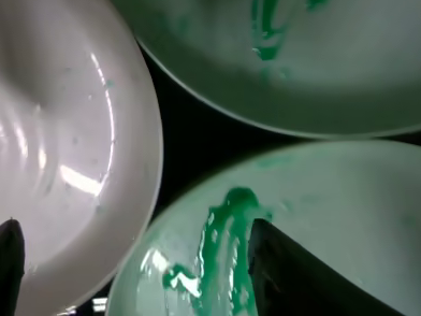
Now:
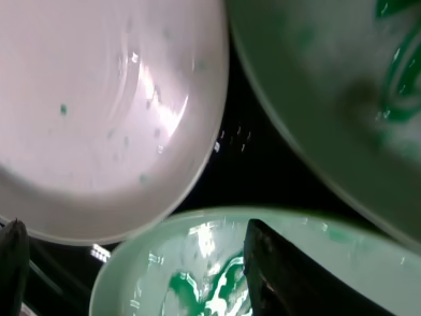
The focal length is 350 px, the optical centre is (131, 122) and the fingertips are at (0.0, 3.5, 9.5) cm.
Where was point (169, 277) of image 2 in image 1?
[161, 279]
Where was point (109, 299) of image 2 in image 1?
out of view
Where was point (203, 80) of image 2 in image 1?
[117, 93]
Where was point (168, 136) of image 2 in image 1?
[108, 158]
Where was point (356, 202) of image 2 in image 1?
[276, 129]
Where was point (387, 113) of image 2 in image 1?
[261, 55]
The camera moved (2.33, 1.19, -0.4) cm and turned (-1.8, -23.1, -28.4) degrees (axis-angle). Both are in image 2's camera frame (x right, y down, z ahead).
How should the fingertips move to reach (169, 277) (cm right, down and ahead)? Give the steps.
Match in image 1: (161, 279)
Lens distortion: small
Without the rotation = (161, 279) rotated by (1.8, 23.1, 28.4) degrees = (223, 308)
Shift in x = 223 - 169 = 54 px
Pixels from centre = 223 - 131 = 92 px
Depth = (focal length · move right - pixels from centre · move ahead) / shift = (350 · 2.33 - 92 · (-0.4)) / 54 = (815.5 - (-36.8)) / 54 = 852.3 / 54 = 15.8 cm
Right of the camera = (x - centre x) · depth / focal length = (169 - 131) · 15.8 / 350 = 1.7 cm
Down from the camera = (y - centre y) · depth / focal length = (277 - 122) · 15.8 / 350 = 7.0 cm
Offset = (right, down, depth) - fingertips = (1.7, 7.0, 15.8) - (0.0, 3.5, 9.5) = (1.7, 3.5, 6.3) cm
Between the fingers? no
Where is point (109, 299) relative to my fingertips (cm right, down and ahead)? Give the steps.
Match in image 1: out of view, so can't triangulate
Depth by eye ≈ 17.4 cm
Right of the camera = (x - centre x) · depth / focal length = (109 - 131) · 17.4 / 350 = -1.1 cm
Down from the camera = (y - centre y) · depth / focal length = (299 - 122) · 17.4 / 350 = 8.8 cm
Offset = (right, down, depth) - fingertips = (-1.1, 8.8, 17.4) - (0.0, 3.5, 9.5) = (-1.1, 5.3, 7.9) cm
Between the fingers? no
